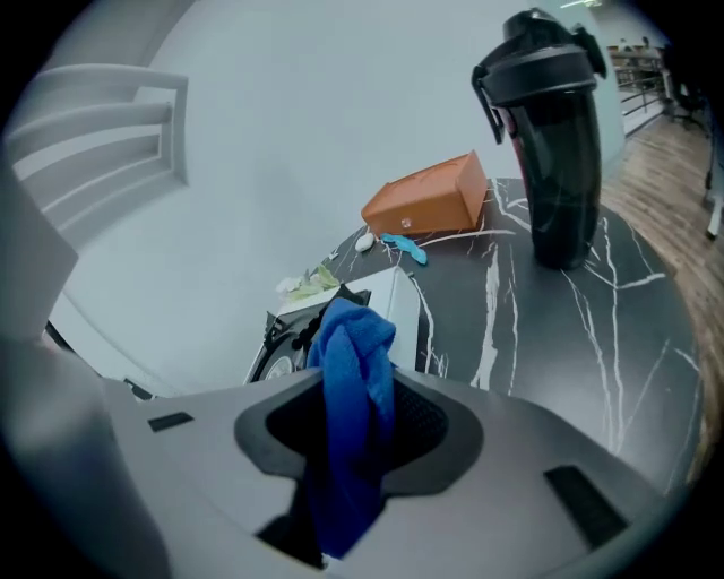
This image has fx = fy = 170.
Q1. Can you tell me which is farther away, the orange box located at column 427, row 195 or the point at column 344, row 362?
A1. The orange box located at column 427, row 195.

Q2. Which is further into the scene, the cloth located at column 353, row 363 or the point at column 481, row 231?
A2. The point at column 481, row 231.

Q3. the depth at the point at column 439, row 265?
A3. 24.3 cm.

Q4. How far away from the viewer does the point at column 432, row 169 sit?
A4. 30.9 cm.

Q5. How far from the camera would you say the point at column 324, row 282 is?
A5. 34.1 cm.

Q6. Which is at less depth: the point at column 419, row 357 or the point at column 369, row 391?
A6. The point at column 369, row 391.

